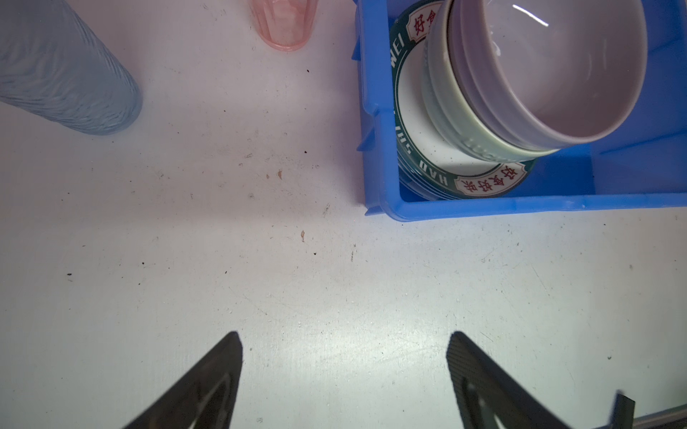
Straight-line check: does the lavender bowl at 557,73 lie within 21 cm of the fingertips?
No
Suppose the gripper extends 30 cm forward. Do the fingertips end up short of the point level with the pale green bowl at 457,112?
No
The pale green bowl at 457,112: move left or right to align with the gripper?
Left
